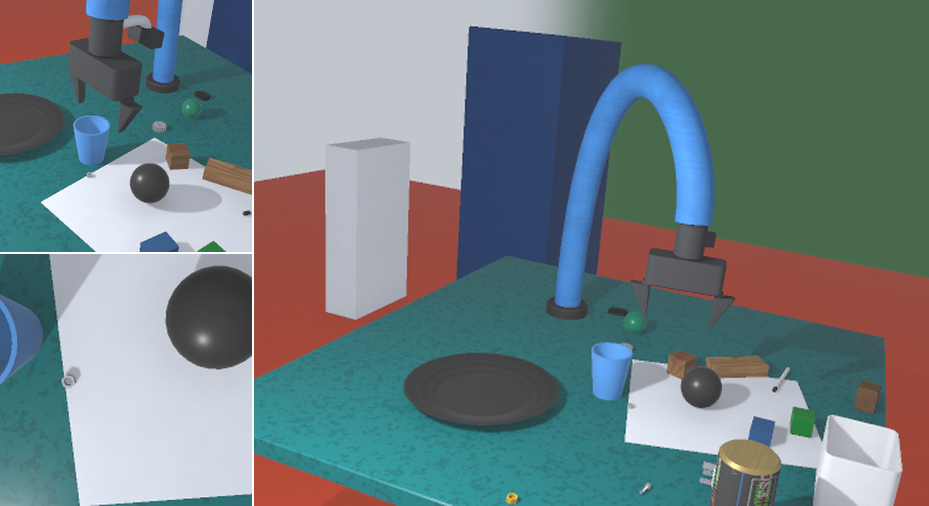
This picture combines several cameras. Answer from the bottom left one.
Along the camera's viewing axis, the ball at pixel [218, 317] is 19.4 cm out.
Of the point at [138, 471] and the point at [197, 276], the lower depth value goes to the point at [197, 276].
Looking through the camera, the nut at pixel [65, 383] is about 27.5 cm away.
The point at [30, 459] and the point at [27, 348] differ in depth, and the closer of them is the point at [27, 348].
The point at [162, 276] is at a depth of 25.7 cm.
From the ball at pixel [218, 317] to the nut at pixel [65, 383] it is 13.4 cm.
